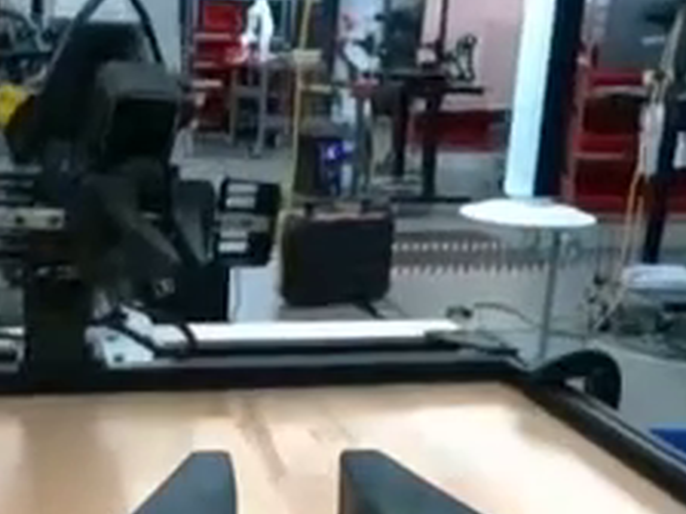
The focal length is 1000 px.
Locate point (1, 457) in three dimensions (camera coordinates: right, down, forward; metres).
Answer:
(-0.222, 0.130, 0.611)

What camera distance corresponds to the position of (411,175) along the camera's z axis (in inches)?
242.18

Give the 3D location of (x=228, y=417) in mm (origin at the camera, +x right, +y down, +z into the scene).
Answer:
(-87, 119, 726)

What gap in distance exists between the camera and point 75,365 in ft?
2.435

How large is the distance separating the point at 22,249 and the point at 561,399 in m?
0.431

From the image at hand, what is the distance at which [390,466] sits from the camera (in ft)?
0.335

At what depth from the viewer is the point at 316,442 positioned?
691 mm

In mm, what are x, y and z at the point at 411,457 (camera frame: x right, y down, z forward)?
(44, 135, 674)

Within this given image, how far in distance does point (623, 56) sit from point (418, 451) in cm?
425.9

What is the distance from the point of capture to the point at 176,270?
0.509 meters

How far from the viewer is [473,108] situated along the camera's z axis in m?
6.095

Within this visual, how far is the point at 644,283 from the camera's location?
4.444 m

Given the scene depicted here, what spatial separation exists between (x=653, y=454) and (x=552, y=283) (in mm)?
3054

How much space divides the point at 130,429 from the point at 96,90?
0.789ft

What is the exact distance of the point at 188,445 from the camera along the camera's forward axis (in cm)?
66.4

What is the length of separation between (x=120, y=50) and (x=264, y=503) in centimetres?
29.0

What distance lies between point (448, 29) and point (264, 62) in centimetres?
110.0

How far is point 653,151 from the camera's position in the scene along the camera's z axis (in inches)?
188.18

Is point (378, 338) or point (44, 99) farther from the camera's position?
point (378, 338)
